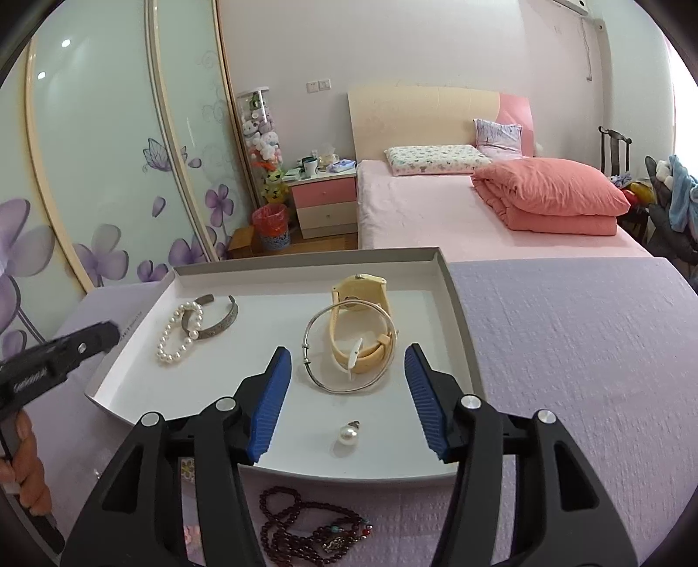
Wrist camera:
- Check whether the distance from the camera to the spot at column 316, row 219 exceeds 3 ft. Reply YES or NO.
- YES
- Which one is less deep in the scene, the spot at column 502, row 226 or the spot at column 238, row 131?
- the spot at column 502, row 226
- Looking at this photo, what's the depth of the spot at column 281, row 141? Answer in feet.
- 6.1 ft
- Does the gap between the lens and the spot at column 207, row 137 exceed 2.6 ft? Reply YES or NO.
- YES
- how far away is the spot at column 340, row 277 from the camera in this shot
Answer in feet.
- 0.9 ft
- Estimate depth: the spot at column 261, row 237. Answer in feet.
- 6.0 ft
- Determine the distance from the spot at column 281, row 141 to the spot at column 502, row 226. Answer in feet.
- 5.6 ft
